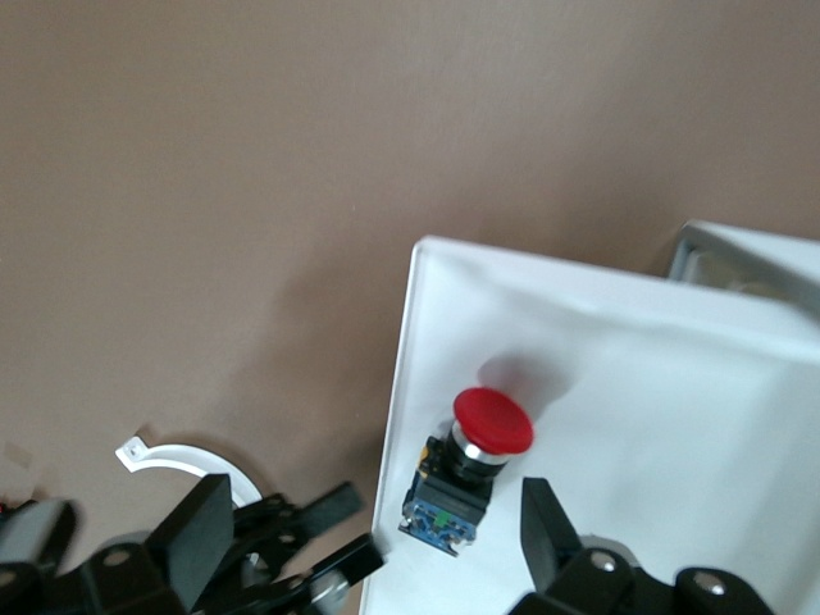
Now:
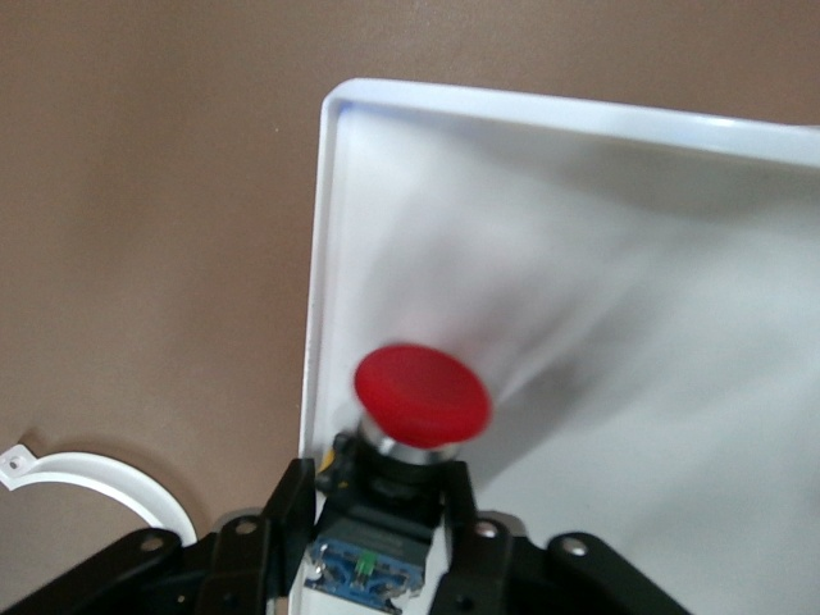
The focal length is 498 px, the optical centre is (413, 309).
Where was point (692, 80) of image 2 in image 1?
[671, 181]
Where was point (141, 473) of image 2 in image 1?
[227, 462]
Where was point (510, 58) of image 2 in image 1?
[532, 162]
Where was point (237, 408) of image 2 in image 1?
[309, 414]
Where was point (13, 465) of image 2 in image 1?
[132, 453]
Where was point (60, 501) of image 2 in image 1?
[163, 483]
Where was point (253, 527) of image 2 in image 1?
on the gripper
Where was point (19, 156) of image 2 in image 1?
[159, 220]
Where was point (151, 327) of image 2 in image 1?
[247, 349]
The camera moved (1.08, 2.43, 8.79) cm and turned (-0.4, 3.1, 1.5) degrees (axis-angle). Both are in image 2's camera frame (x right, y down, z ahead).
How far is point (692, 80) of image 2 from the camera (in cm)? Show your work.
In image 1: (671, 181)
Lens distortion: small
With the camera's turn undone = (671, 181) rotated by (0.4, -3.1, -1.5) degrees = (635, 174)
Shift in y = 174 - 80 = 94 px
Pixels from centre = 174 - 309 = -135 px
Depth = (focal length * move down - pixels from centre * move ahead) / shift = (498 * 2.43 - (-135) * 8.79) / 94 = (1210.14 - (-1186.65)) / 94 = 2396.79 / 94 = 25.5 cm
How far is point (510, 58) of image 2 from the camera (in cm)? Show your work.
In image 1: (532, 162)
Lens distortion: small
With the camera's turn undone = (532, 162) rotated by (0.4, -3.1, -1.5) degrees = (500, 157)
Shift in y = 157 - 58 = 99 px
Pixels from centre = 157 - 309 = -152 px
Depth = (focal length * move down - pixels from centre * move ahead) / shift = (498 * 2.43 - (-152) * 8.79) / 99 = (1210.14 - (-1336.08)) / 99 = 2546.22 / 99 = 25.7 cm
